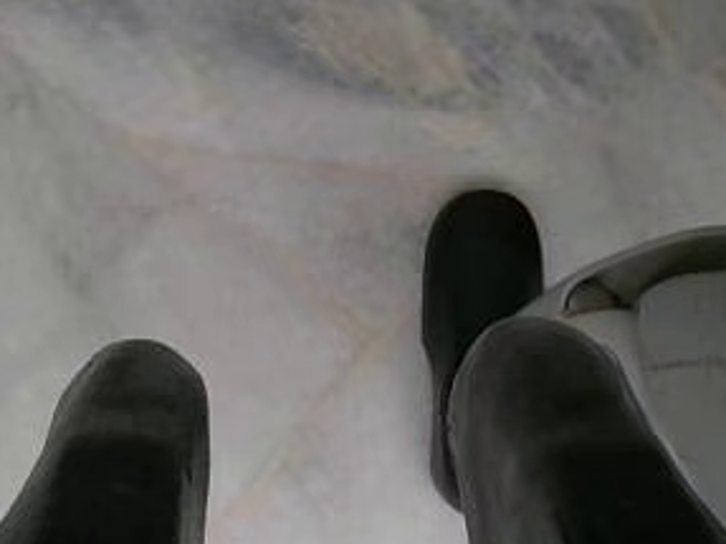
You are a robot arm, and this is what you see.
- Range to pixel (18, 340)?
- About 25.0in.
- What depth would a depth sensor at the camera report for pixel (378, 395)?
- About 25.3in.
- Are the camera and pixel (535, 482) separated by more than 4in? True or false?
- False.
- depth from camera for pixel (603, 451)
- About 3.0in.
